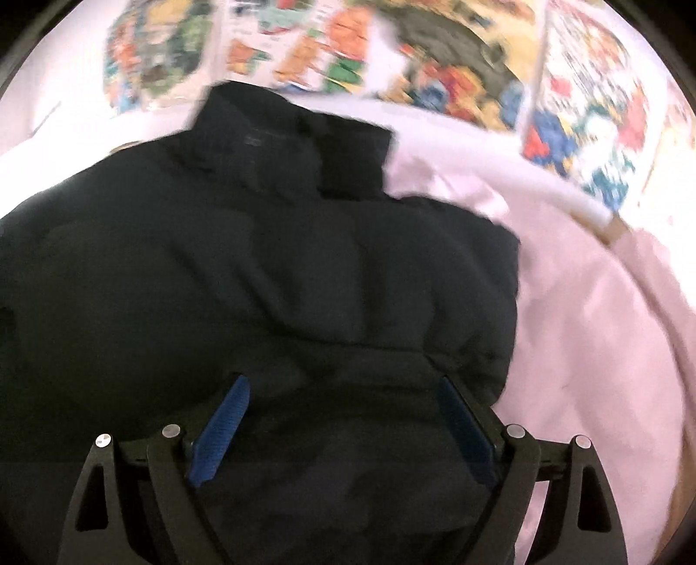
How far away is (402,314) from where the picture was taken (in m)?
0.155

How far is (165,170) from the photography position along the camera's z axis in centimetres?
23.2

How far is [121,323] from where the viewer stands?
5.47 inches

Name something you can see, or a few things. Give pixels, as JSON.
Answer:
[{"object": "pink sheet", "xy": [587, 326]}]

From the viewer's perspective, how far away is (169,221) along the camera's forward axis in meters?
0.206

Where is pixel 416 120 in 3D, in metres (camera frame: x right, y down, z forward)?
(0.119, -0.298, 0.357)

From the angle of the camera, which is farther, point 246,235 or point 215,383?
point 246,235

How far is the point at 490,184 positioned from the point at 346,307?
398mm

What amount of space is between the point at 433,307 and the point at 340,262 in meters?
0.070

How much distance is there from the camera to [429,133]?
1.201ft

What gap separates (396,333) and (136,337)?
0.546 feet

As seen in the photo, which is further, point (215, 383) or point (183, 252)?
point (183, 252)

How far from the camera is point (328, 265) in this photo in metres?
0.183

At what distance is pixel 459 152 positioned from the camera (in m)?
0.371

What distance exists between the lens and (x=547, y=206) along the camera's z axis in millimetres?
284

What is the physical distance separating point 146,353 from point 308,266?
0.125 metres

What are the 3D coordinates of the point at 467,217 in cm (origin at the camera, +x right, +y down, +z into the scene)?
(11.3, -7.6, 21.8)

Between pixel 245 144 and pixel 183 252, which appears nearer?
pixel 183 252
